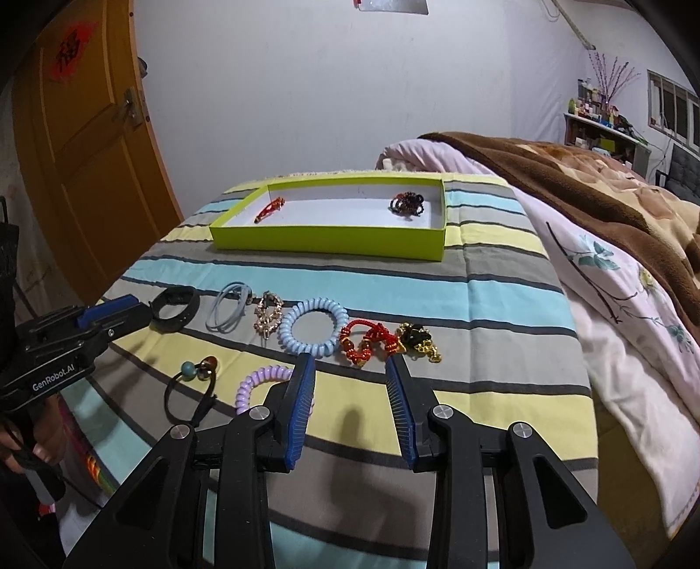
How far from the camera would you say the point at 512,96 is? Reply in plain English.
Roughly 1.144 meters from the viewpoint.

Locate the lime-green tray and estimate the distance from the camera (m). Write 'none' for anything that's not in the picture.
328,240, 0.259 meters

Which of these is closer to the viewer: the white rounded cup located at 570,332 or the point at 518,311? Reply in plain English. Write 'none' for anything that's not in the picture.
none

